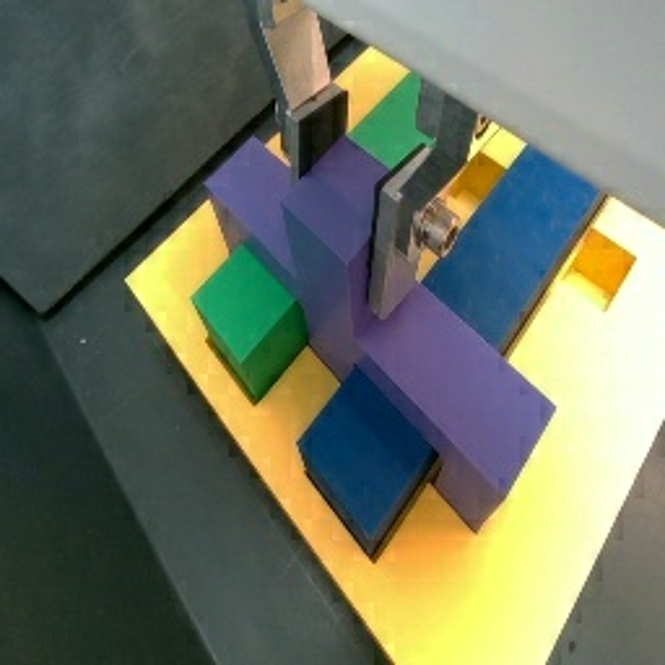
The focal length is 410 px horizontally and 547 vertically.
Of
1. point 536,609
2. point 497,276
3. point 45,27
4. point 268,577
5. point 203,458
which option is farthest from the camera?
point 45,27

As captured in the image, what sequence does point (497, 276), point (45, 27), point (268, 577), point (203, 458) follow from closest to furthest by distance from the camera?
point (497, 276) → point (268, 577) → point (203, 458) → point (45, 27)

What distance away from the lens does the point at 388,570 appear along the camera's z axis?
0.156 m

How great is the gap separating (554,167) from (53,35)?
1.037 feet

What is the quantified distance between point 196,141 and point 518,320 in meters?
0.260

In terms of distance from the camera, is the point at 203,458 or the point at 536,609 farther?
the point at 203,458

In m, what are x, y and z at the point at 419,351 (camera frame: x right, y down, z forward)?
(0.034, 0.004, 0.144)

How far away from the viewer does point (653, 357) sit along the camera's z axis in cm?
17.8

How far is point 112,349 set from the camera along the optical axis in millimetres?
273

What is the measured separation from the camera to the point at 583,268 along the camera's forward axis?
8.78 inches

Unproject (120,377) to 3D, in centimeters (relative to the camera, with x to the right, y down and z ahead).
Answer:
(-13.3, 2.1, 26.3)

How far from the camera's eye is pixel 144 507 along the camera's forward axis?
0.750 ft

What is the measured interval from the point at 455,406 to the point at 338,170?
7.1 centimetres

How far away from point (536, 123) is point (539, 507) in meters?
0.134

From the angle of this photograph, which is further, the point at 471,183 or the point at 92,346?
the point at 92,346

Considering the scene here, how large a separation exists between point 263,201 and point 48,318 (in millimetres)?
205

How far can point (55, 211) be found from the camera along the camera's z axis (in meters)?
0.280

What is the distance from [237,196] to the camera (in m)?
0.183

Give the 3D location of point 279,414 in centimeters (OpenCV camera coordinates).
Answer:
(-2.1, 2.7, 18.5)

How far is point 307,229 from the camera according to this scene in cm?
12.8

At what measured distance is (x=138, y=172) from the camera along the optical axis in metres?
0.302

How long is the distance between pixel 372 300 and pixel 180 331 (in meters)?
0.116

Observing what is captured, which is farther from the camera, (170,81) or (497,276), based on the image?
(170,81)
